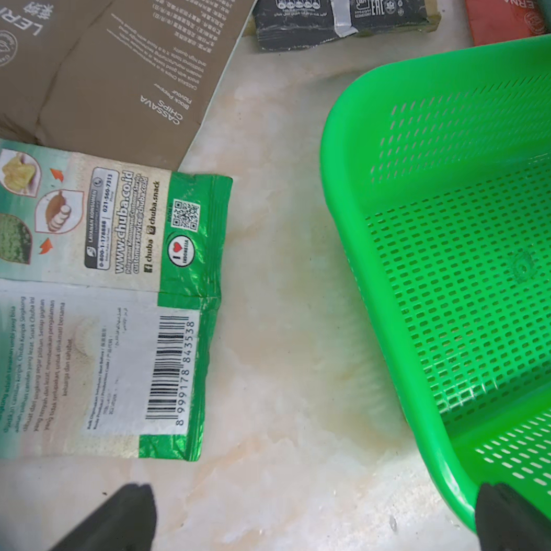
For alignment with the shiny black bag at [338, 0], is a left correction of the hand required? Answer: No.
The gripper needs to line up with the creased matte olive-brown bag at [74, 55]; what side-to-side move does that take? Tell me briefly. Answer: 15.2 cm to the left or so.
On which side, left or right, of the fingers is the glossy light green bag at [9, 298]? Tell me briefly. Answer: I'd say left.
Compute the distance along the gripper's forward axis from the finger tips to the glossy light green bag at [9, 298]. Tell me briefly. Answer: 12.2 cm more.
Estimate the distance from the camera to the shiny black bag at [338, 0]. Tell me briefly. Answer: That's 28.8 cm.
How much up or down, in tool terms, separates the jaws' aim from the creased matte olive-brown bag at [74, 55]? Tell me briefly. Answer: Target offset 11.4 cm up.
Along the approach vector, what's the offset from the TCP to the creased matte olive-brown bag at [74, 55]? Tell me briefly. Answer: Roughly 21.3 cm ahead of the tips.
